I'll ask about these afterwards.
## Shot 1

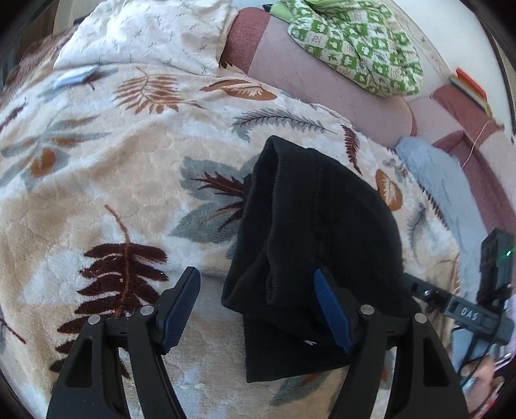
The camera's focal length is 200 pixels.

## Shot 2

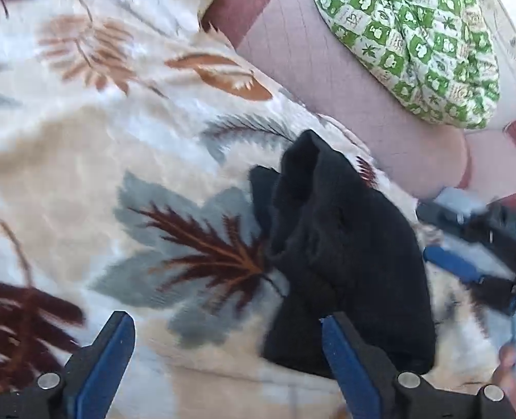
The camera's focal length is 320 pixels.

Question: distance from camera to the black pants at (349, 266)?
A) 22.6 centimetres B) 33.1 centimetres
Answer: A

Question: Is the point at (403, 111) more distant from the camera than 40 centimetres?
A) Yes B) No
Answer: A

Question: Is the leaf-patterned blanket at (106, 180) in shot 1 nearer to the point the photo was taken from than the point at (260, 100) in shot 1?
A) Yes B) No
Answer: A

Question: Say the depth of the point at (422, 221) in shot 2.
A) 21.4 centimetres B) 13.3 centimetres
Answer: A

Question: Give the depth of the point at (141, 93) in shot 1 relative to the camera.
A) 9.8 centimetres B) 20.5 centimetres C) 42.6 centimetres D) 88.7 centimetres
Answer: B

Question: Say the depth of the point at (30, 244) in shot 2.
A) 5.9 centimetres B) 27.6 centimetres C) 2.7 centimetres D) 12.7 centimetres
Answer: D

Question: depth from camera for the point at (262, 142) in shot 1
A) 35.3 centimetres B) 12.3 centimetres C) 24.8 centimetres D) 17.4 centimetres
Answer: C

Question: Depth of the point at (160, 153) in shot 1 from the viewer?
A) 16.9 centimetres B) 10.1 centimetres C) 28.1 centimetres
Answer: A

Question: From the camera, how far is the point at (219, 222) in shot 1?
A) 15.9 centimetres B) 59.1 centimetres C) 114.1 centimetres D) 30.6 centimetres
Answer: A

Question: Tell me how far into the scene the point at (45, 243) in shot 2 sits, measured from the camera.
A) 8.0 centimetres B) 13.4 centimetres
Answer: B

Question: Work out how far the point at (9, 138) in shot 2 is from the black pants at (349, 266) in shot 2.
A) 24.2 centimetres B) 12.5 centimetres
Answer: A

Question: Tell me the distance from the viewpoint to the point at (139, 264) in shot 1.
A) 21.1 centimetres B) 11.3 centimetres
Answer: B

